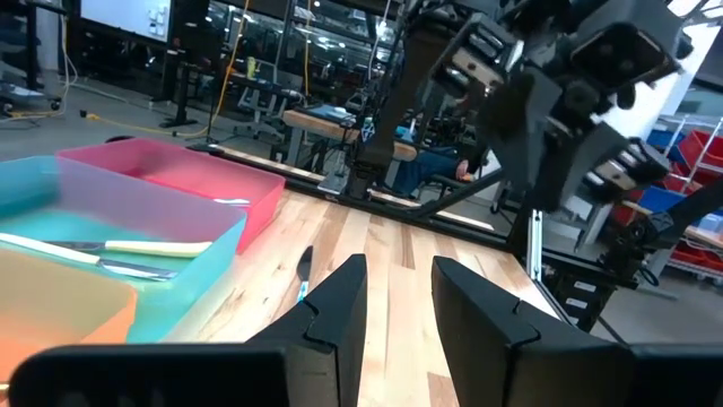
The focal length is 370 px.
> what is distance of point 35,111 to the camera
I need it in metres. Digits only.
3.21
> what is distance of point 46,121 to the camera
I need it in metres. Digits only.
3.10
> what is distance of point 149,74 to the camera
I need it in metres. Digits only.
4.41
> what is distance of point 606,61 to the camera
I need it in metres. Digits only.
0.25
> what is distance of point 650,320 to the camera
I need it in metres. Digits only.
2.80
